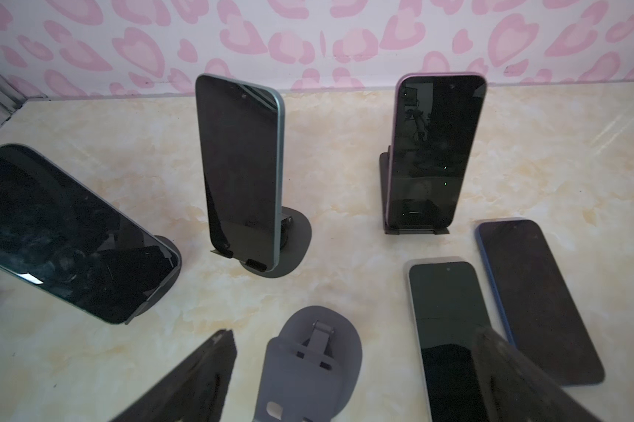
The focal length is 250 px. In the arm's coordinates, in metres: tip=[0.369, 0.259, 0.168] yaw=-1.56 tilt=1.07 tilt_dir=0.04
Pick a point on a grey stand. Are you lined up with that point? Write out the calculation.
Grey stand: pixel (310, 366)
Where the gripper would land, going straight down: (359, 365)
Gap right in the picture ~ -0.033 m
Gap up in the picture ~ -0.004 m
Picture right, in the arm's axes = (cos(yaw), sin(yaw)) = (cos(-1.56), sin(-1.56)) = (0.011, -1.000)
Picture up, in the arm's axes = (-sin(yaw), cos(yaw)) = (1.000, 0.011)
Move = gap right * picture right + gap up * picture up = -0.033 * (0.011, -1.000) + (-0.004) * (1.000, 0.011) = (-0.004, 0.033) m
New position = tip + move = (0.369, 0.259) + (-0.004, 0.033) = (0.365, 0.292) m
Distance to move = sqrt((-0.004)**2 + 0.033**2) = 0.033 m
Lined up (within 0.02 m)? 0.033 >= 0.02, so no
